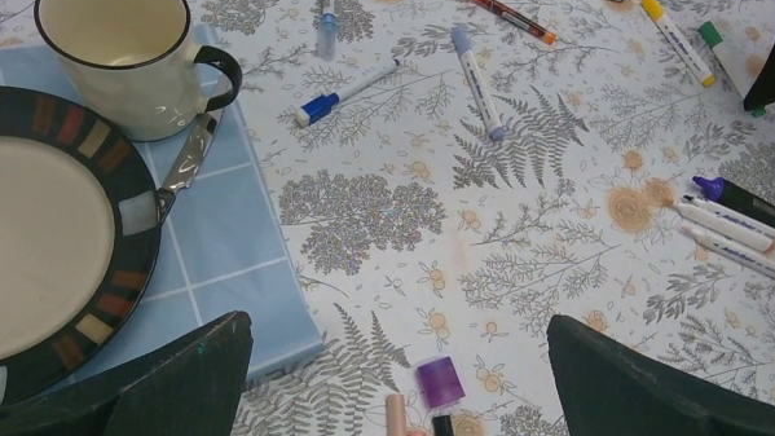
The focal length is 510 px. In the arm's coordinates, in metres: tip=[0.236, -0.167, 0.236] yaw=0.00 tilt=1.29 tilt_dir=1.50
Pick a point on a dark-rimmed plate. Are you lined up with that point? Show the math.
Dark-rimmed plate: pixel (52, 220)
Where the gripper would land if it went straight down: (329, 413)
Gap right in the image ≈ -0.195 m
Gap up in the image ≈ 0.118 m
Image right, in the arm's axes = (cos(yaw), sin(yaw)) = (cos(0.00), sin(0.00)) = (1.000, 0.000)
Image up, in the arm's axes = (-sin(yaw), cos(yaw)) = (0.000, 1.000)
Move = gap right × image right + gap up × image up = -0.195 × (1.000, 0.000) + 0.118 × (0.000, 1.000) = (-0.195, 0.118) m
Goal = tip + move = (0.236, -0.167) + (-0.195, 0.118) = (0.041, -0.049) m
Length of the move = √((-0.195)² + 0.118²) = 0.228 m
Lined up (within 0.02 m)? 0.228 ≥ 0.02, so no
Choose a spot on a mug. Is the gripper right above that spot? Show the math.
Mug: pixel (110, 47)
Where the gripper would land if it went straight down: (329, 413)
Gap right in the image ≈ -0.178 m
Gap up in the image ≈ 0.247 m
Image right, in the arm's axes = (cos(yaw), sin(yaw)) = (cos(0.00), sin(0.00)) = (1.000, 0.000)
Image up, in the arm's axes = (-sin(yaw), cos(yaw)) = (0.000, 1.000)
Move = gap right × image right + gap up × image up = -0.178 × (1.000, 0.000) + 0.247 × (0.000, 1.000) = (-0.178, 0.247) m
Goal = tip + move = (0.236, -0.167) + (-0.178, 0.247) = (0.058, 0.080) m
Length of the move = √((-0.178)² + 0.247²) = 0.304 m
Lined up (within 0.02 m)? 0.304 ≥ 0.02, so no
